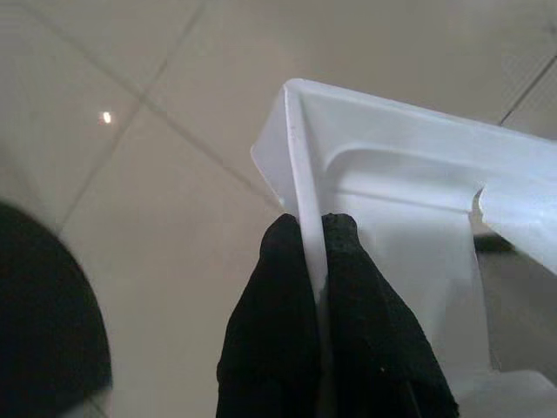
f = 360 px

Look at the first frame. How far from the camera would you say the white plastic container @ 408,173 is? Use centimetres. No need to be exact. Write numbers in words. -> Fifteen centimetres.
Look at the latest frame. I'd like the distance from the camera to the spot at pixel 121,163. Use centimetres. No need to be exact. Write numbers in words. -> Sixty-eight centimetres.
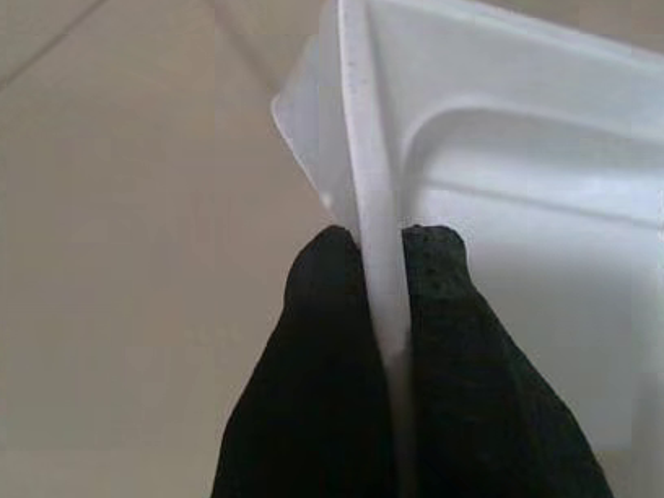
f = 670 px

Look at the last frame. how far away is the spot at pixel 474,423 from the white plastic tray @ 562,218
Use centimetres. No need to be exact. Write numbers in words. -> Eleven centimetres.
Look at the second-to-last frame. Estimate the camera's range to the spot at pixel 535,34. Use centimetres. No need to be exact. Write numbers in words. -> Fifty-one centimetres.
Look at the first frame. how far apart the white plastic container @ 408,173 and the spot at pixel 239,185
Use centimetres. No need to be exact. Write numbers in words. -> Forty-eight centimetres.
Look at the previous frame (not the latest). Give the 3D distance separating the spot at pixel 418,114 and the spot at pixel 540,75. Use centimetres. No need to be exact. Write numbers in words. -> Fifty-three centimetres.
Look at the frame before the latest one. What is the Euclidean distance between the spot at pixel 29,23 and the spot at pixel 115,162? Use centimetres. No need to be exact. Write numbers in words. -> Forty-four centimetres.
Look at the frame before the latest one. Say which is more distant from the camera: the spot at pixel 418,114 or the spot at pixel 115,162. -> The spot at pixel 115,162.
